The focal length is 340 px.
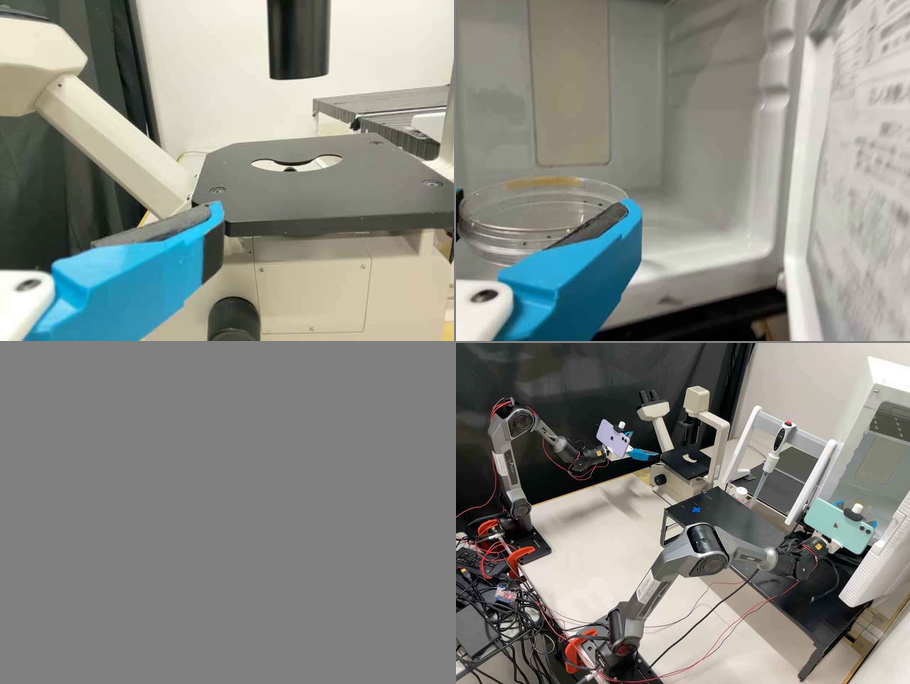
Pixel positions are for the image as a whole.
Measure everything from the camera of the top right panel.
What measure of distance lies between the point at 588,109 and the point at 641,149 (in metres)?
0.094

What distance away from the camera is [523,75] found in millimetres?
421

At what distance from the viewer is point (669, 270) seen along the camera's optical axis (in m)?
0.269

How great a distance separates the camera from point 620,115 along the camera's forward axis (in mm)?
478

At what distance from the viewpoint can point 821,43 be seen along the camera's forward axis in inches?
9.19

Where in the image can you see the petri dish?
(521, 211)

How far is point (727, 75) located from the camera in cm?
34.7

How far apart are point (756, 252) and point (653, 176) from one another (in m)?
0.246

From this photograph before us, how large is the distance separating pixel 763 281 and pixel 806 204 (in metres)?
0.087

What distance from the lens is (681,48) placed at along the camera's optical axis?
435 millimetres

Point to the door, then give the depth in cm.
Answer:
[799,218], 26.4 cm

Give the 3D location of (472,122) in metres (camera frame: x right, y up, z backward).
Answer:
(-0.254, 0.057, -0.410)

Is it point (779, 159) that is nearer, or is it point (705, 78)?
point (779, 159)

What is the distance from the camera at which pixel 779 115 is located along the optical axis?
0.281 m

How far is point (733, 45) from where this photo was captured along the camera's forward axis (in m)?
0.334

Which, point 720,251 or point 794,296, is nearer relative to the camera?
point 794,296

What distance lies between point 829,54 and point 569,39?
327 millimetres

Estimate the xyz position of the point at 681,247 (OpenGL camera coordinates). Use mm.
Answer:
(-1, -72, -316)
